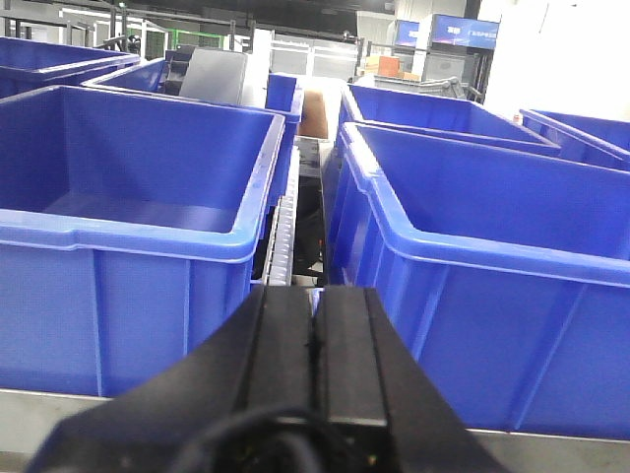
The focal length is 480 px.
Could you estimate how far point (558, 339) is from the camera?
377mm

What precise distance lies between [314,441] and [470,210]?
0.675 meters

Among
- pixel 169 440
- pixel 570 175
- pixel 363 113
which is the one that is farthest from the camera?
pixel 363 113

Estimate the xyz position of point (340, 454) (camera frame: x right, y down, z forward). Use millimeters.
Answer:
(5, 35, 71)

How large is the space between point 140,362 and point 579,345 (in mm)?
342

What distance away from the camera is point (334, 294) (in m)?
0.110

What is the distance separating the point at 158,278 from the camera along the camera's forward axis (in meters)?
0.347

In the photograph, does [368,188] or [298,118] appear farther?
[298,118]

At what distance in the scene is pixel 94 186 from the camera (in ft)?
2.539

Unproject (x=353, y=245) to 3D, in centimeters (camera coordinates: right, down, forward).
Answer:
(5.7, 3.5, 54.8)

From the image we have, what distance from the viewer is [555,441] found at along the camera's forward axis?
42.0 cm

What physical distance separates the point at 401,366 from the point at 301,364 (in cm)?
1.8

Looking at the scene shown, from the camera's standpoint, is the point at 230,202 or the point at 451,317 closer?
the point at 451,317

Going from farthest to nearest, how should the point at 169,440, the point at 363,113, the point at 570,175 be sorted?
the point at 363,113
the point at 570,175
the point at 169,440

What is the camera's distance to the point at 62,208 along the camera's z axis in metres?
0.723

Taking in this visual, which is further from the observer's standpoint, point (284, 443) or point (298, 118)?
point (298, 118)

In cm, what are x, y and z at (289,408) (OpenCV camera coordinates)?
(-0.2, 3.0, 7.5)

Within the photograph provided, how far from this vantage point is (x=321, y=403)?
7.8 centimetres

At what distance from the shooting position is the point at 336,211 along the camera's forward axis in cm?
69.3

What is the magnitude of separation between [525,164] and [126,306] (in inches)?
21.68

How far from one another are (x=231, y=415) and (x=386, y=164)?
25.52 inches

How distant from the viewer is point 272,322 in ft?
0.323

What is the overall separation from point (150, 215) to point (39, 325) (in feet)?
1.262
